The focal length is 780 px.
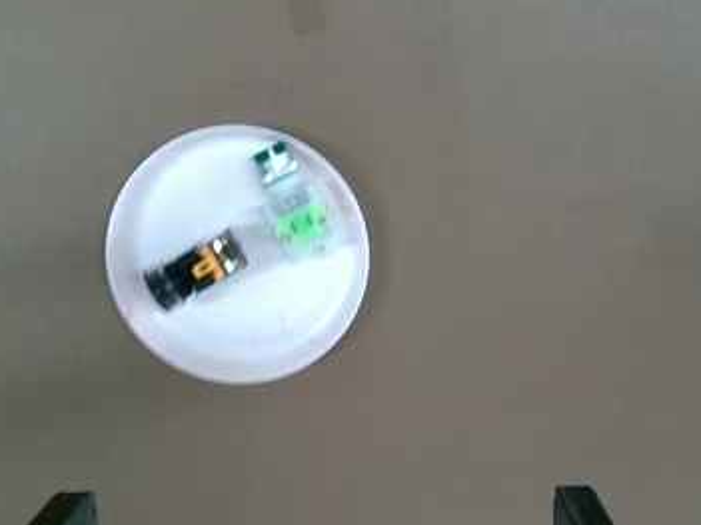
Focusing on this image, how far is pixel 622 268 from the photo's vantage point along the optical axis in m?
0.562

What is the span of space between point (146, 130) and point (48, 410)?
0.740ft

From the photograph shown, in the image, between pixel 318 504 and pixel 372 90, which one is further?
pixel 318 504

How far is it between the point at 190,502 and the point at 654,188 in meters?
0.421

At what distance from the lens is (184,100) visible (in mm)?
543

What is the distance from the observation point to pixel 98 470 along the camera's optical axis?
60.7 cm

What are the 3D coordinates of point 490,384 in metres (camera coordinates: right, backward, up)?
(0.105, -0.585, -0.091)

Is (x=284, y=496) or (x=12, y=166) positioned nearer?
(x=12, y=166)

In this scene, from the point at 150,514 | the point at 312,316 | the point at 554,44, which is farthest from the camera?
the point at 150,514

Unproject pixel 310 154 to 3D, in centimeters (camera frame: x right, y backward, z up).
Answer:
(-2.7, -53.3, 7.5)

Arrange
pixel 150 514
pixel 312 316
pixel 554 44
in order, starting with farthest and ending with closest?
pixel 150 514 → pixel 312 316 → pixel 554 44

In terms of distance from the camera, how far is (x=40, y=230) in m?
0.566

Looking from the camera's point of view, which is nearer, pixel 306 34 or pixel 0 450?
pixel 306 34

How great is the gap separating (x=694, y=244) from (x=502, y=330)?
0.154 m

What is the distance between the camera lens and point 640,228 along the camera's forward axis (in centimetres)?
55.6

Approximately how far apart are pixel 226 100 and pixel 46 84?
0.126 meters

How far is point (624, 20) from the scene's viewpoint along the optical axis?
523 millimetres

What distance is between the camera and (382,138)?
1.790 feet

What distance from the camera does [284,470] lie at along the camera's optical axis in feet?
1.981

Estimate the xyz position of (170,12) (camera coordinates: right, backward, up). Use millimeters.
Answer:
(-124, -530, 173)

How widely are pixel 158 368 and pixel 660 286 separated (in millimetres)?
377

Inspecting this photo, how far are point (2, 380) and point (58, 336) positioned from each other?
0.056 m

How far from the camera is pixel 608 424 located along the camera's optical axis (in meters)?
0.590
